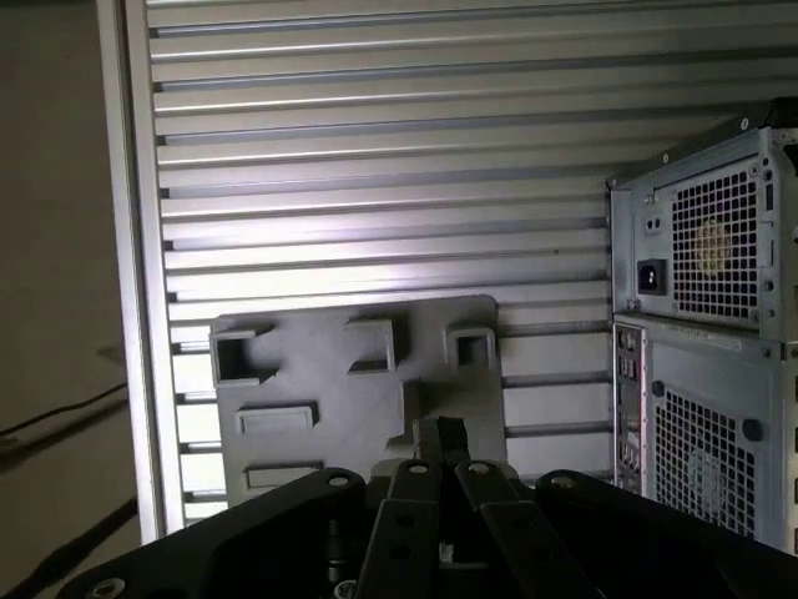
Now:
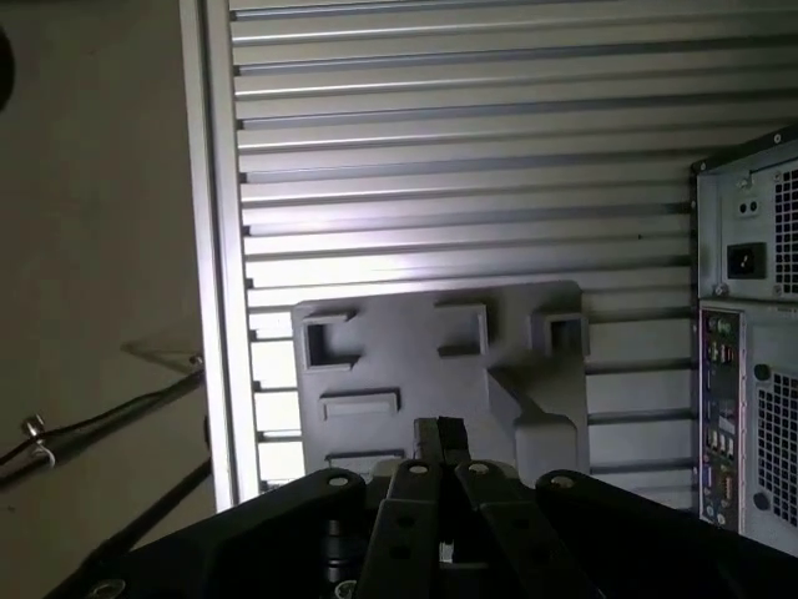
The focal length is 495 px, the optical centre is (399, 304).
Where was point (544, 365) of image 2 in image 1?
[460, 378]
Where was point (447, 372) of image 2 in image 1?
[363, 385]
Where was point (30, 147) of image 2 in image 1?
[7, 152]
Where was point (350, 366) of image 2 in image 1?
[260, 380]
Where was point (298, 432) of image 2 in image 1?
[218, 444]
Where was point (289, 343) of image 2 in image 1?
[208, 357]
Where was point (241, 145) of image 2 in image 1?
[161, 161]
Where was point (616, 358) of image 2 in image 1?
[533, 372]
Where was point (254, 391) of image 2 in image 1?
[177, 403]
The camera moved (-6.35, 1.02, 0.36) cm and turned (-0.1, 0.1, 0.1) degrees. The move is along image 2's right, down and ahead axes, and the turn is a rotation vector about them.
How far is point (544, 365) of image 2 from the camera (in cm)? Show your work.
In image 1: (460, 378)
Lens distortion: small
Without the rotation = (460, 378) rotated by (0.1, -0.1, -0.1) degrees = (459, 377)
Disparity in x = 459 - 544 = -85 px
Pixels from centre = 459 - 399 = 60 px
Depth = (focal length · move right - pixels from centre · move ahead) / disparity = (495 · (-6.35) - 60 · 0.36) / (-85) = (-3143.25 - 21.6) / (-85) = -3164.85 / (-85) = 37.2 cm
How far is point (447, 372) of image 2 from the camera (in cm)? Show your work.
In image 1: (363, 385)
Lens distortion: small
Without the rotation = (363, 385) rotated by (0.1, -0.1, -0.1) degrees = (362, 384)
Disparity in x = 362 - 447 = -85 px
Pixels from centre = 362 - 399 = -37 px
Depth = (focal length · move right - pixels from centre · move ahead) / disparity = (495 · (-6.35) - (-37) · 0.36) / (-85) = (-3143.25 - (-13.32)) / (-85) = -3129.93 / (-85) = 36.8 cm
